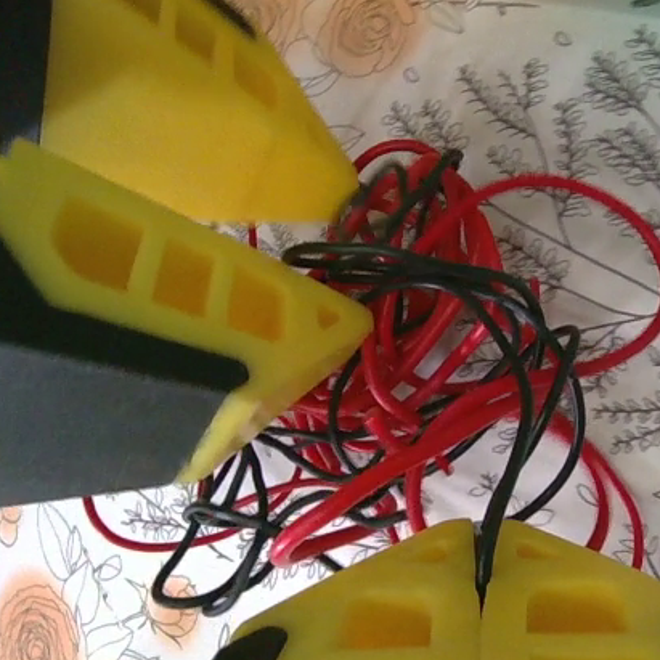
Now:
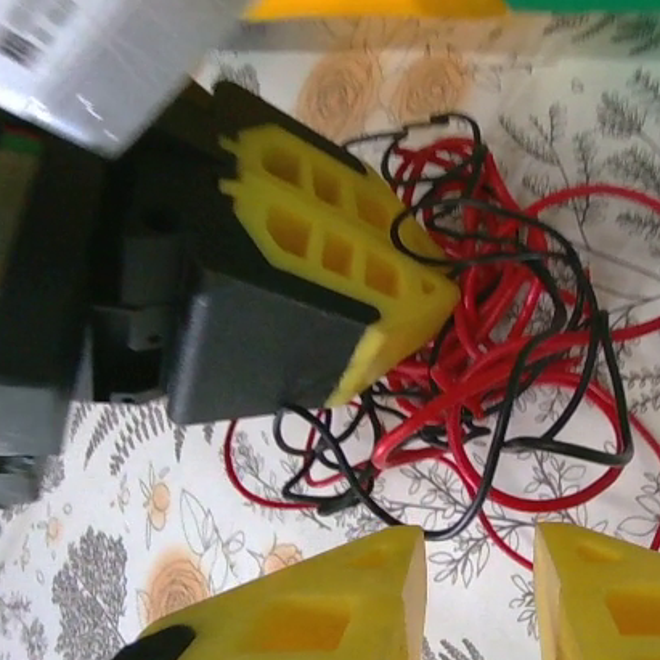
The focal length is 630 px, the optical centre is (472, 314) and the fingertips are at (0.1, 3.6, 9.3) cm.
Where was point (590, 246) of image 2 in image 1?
[571, 245]
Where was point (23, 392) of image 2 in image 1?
out of view
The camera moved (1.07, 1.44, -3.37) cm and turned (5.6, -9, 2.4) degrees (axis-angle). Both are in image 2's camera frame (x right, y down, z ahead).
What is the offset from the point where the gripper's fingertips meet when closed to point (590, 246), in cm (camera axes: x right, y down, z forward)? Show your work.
In image 1: (571, 245)
Lens distortion: small
Corrected for the turn = (571, 245) rotated by (-5.6, 9, -2.4) degrees = (673, 299)
Shift in x = 673 − 590 = 83 px
Pixels from centre = 673 − 472 = 201 px
Depth = (focal length × move right − pixels from centre × move ahead) ÷ shift = (630 × 1.07 − 201 × (-3.37)) ÷ 83 = (674.1 − (-677.37)) ÷ 83 = 1351.47 ÷ 83 = 16.3 cm
Right of the camera = (x − centre x) × depth ÷ focal length = (590 − 472) × 16.3 ÷ 630 = 3.1 cm
Down from the camera = (y − centre y) × depth ÷ focal length = (246 − 314) × 16.3 ÷ 630 = -1.8 cm
From the fingertips = (right, down, depth) − fingertips = (3.1, -1.8, 16.3) − (0.1, 3.6, 9.3) = (3.0, -5.4, 7.0) cm
Between the fingers? no
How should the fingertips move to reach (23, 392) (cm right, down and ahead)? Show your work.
In image 1: out of view, so can't triangulate
Depth by eye ≈ 8.0 cm
Right of the camera = (x − centre x) × depth ÷ focal length = (23 − 472) × 8.0 ÷ 630 = -5.7 cm
Down from the camera = (y − centre y) × depth ÷ focal length = (392 − 314) × 8.0 ÷ 630 = 1.0 cm
From the fingertips = (right, down, depth) − fingertips = (-5.7, 1.0, 8.0) − (0.1, 3.6, 9.3) = (-5.8, -2.6, -1.3) cm
Between the fingers? no
